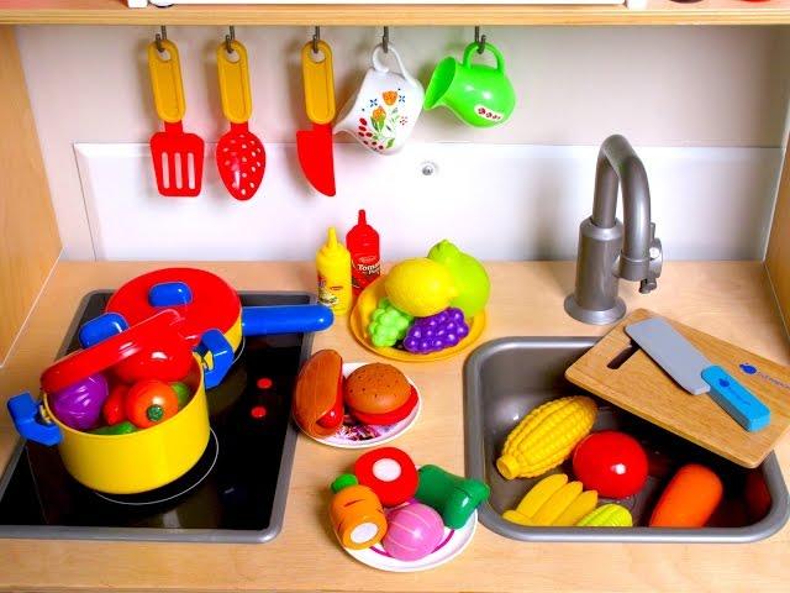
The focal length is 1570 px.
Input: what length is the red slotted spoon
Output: Approximately 0.16 m
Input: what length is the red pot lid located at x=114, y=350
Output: Approximately 0.13 m
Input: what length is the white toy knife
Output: Approximately 0.16 m
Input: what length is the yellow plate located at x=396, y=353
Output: Approximately 0.13 m
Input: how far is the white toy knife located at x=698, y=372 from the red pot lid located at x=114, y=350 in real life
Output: Approximately 0.55 m
